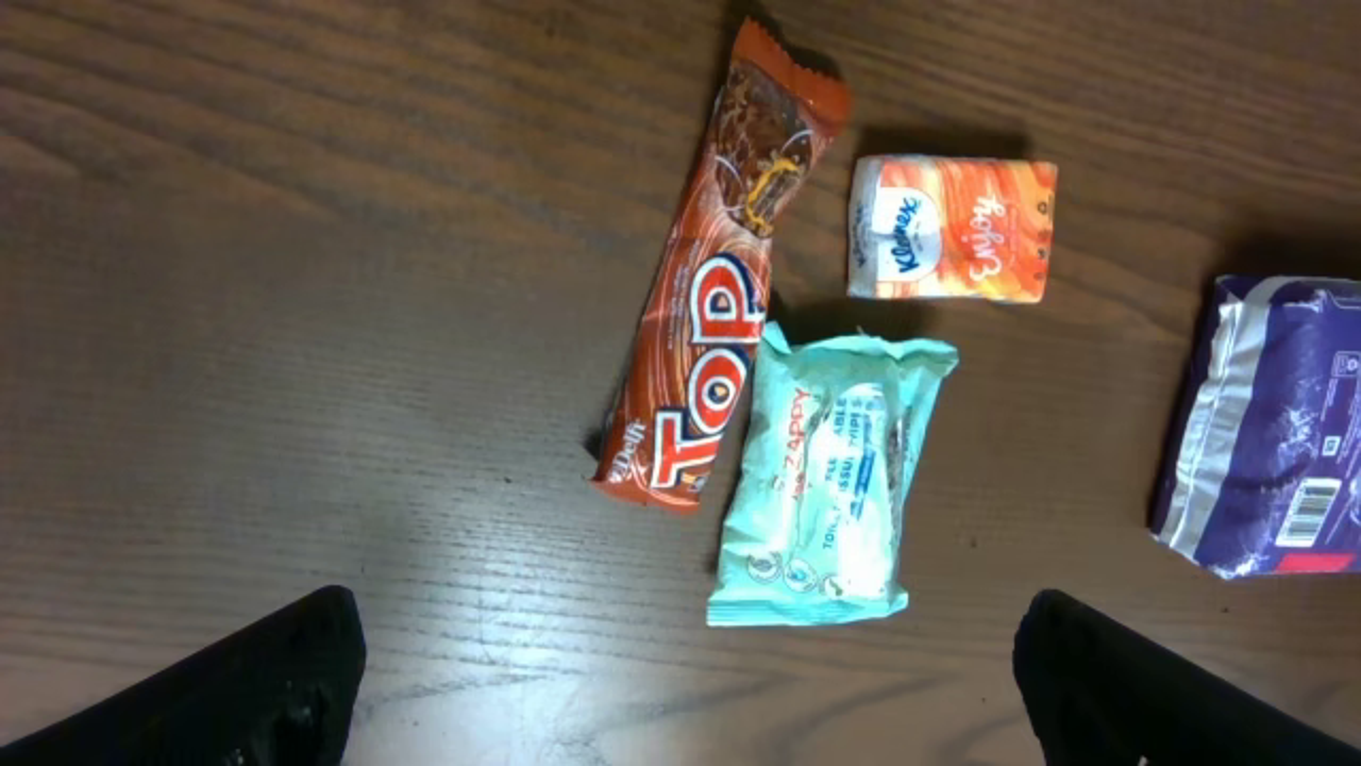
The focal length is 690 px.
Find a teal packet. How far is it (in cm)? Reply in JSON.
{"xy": [843, 392], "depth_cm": 25.5}
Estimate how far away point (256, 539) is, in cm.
25.9
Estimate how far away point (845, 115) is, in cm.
24.4
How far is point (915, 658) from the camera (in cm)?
33.5
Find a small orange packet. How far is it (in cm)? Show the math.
Location: (951, 215)
Edge pixels: (849, 225), (1050, 231)
Size in pixels = √((1050 − 849)² + (231 − 225)²) = 201 px
True size ≈ 7.5 cm
Depth = focal length × true size / size in pixels = 690 × 7.5 / 201 = 25.7 cm
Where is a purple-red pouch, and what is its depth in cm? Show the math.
Location: (1259, 490)
Edge pixels: (1255, 277), (1255, 573)
Size in pixels = 573 − 277 = 296 px
True size ≈ 12.9 cm
Depth = focal length × true size / size in pixels = 690 × 12.9 / 296 = 30.1 cm
